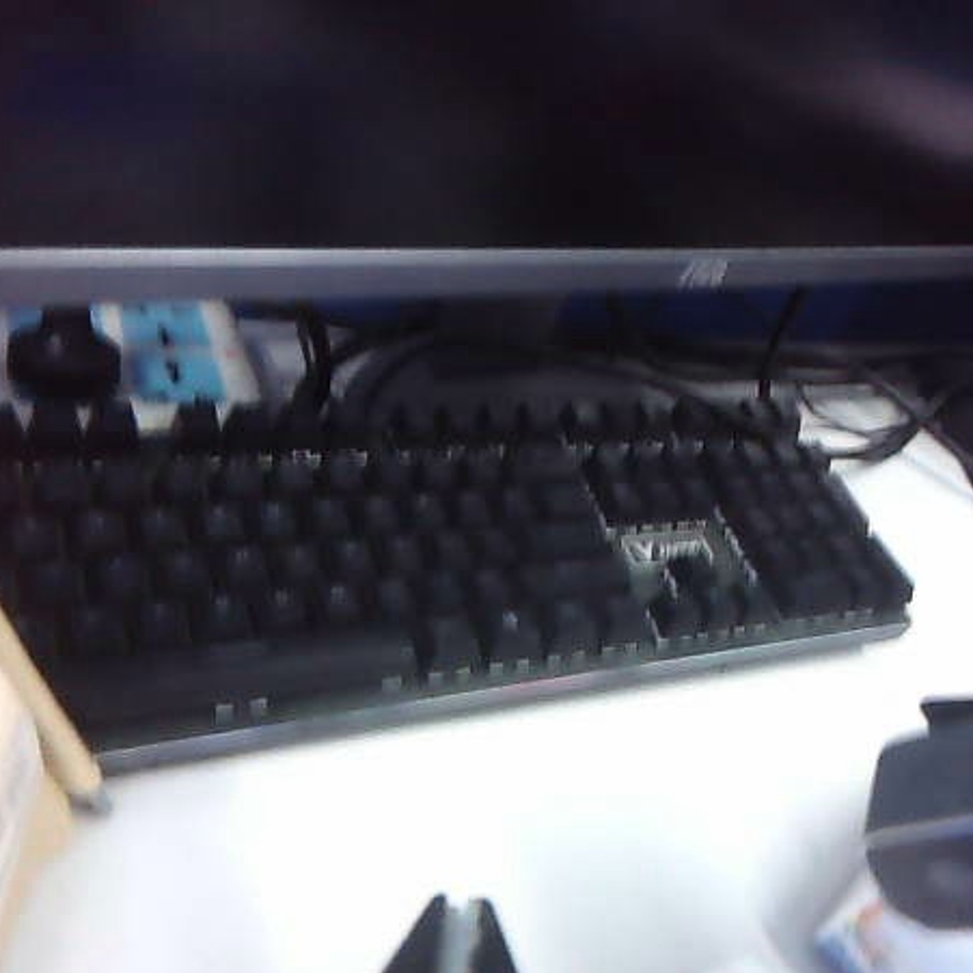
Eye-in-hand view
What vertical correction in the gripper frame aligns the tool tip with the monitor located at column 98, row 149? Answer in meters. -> up by 0.042
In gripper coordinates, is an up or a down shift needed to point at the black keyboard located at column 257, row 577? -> down
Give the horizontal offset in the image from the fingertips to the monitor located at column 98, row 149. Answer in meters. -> left by 0.103
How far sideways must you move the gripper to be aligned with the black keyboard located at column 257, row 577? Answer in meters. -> left by 0.094
